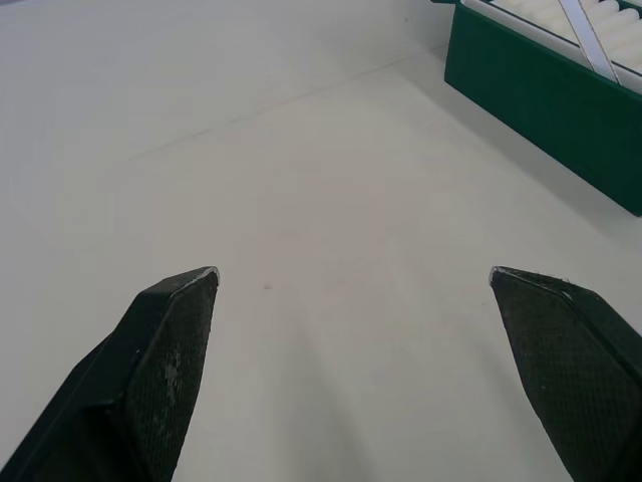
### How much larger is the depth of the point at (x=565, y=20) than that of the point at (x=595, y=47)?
Roughly 0.035m.

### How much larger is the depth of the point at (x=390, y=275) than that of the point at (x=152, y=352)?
Roughly 0.143m.

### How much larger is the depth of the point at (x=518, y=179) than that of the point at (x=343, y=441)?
Roughly 0.081m.

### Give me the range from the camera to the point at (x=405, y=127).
Roughly 0.280m.

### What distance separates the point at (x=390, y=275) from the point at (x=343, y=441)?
Roughly 0.083m.

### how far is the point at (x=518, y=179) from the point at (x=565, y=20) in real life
Roughly 0.103m.

